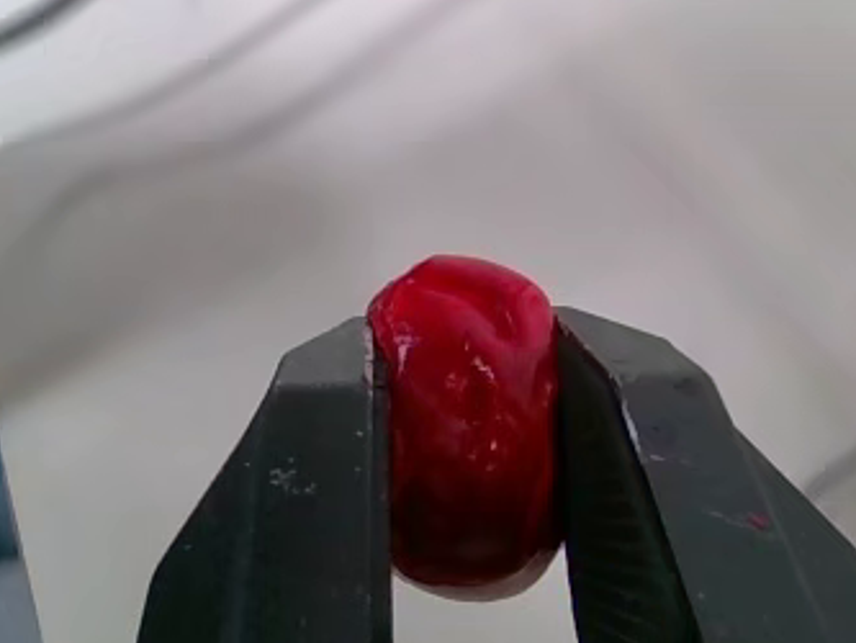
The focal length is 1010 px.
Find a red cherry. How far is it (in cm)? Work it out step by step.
Position in the image: (461, 327)
Endpoints: (459, 257), (468, 597)
Span in pixels = √((468 - 459)² + (597 - 257)²) = 340 px
Physical span ≈ 3.0 cm
Depth = focal length · physical span / span in pixels = 1010 · 3.0 / 340 = 8.9 cm
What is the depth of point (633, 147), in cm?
23.2
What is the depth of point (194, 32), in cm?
30.5
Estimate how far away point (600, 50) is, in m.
0.246
